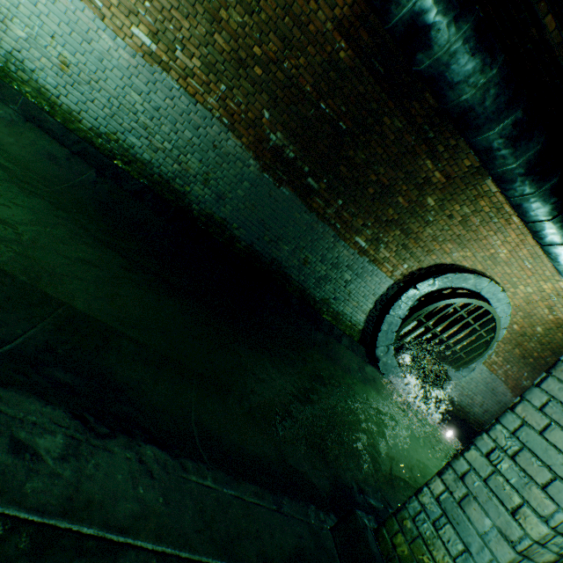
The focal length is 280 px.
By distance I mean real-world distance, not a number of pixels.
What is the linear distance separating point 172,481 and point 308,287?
16.4ft

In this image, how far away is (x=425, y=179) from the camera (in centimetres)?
521

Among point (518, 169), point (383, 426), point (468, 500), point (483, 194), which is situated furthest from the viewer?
point (383, 426)

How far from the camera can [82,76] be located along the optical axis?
4.27 metres

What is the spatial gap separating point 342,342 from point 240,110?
17.3 ft

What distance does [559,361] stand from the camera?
4.91 feet

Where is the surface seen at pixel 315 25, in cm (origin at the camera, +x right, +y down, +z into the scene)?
(48, -365, 401)

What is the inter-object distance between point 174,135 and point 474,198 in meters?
5.47

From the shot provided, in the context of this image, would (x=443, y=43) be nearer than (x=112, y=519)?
No

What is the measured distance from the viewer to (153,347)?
112 inches

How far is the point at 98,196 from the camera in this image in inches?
171

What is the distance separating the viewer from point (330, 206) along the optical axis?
560 cm

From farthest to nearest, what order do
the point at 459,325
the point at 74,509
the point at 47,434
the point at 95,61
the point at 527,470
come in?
the point at 459,325
the point at 95,61
the point at 527,470
the point at 47,434
the point at 74,509

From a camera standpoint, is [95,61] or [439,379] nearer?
[95,61]

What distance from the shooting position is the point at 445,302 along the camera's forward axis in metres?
6.22

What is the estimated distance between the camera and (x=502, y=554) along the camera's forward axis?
4.18 feet

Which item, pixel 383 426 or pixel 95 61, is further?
pixel 383 426

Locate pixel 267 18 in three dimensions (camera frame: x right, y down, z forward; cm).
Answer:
(-20, -383, 409)

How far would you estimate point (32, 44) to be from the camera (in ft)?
13.3

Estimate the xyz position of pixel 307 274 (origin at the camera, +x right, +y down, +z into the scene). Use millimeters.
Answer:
(560, -161, 6074)

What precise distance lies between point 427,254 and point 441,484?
217 inches

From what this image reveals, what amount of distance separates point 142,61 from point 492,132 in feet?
16.1

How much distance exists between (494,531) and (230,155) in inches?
211
